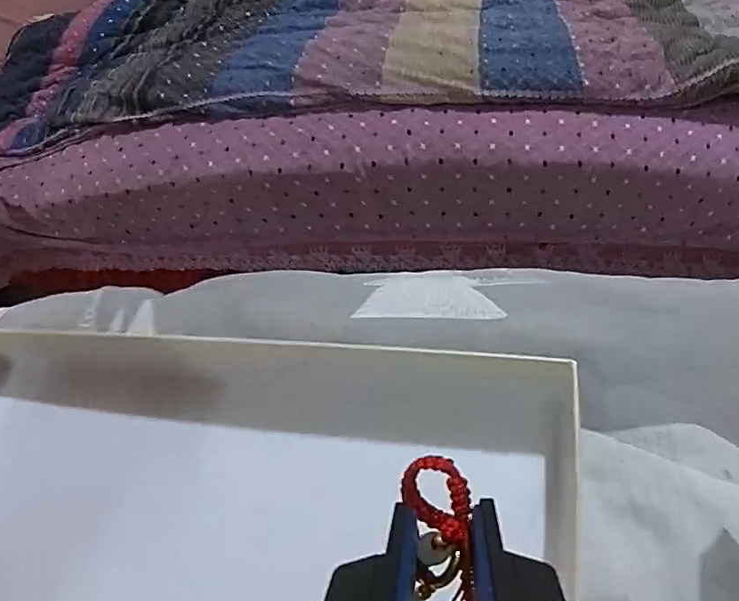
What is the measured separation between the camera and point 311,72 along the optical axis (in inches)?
35.70

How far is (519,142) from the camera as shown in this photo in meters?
0.79

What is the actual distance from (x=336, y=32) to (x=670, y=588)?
3.517ft

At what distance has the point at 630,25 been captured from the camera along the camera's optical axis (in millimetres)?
880

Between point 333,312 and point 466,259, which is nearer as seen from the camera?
point 333,312

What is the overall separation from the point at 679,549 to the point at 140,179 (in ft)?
3.26

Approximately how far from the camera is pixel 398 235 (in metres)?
0.93

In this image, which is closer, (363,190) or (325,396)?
(325,396)

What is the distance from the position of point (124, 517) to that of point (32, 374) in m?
0.11

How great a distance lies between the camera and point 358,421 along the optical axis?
0.22 m

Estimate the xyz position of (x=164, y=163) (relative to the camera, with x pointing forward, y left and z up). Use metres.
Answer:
(0.934, 0.377, 0.255)

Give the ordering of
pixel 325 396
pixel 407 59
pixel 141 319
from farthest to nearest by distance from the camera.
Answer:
1. pixel 407 59
2. pixel 141 319
3. pixel 325 396

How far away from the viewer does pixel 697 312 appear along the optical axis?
0.24m

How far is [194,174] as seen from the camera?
35.89 inches

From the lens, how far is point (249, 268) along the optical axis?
1.03 metres

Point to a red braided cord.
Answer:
[433, 500]

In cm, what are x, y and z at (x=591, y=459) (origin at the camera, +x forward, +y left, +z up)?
(20.0, -8.8, -6.3)

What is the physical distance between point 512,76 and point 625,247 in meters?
0.34
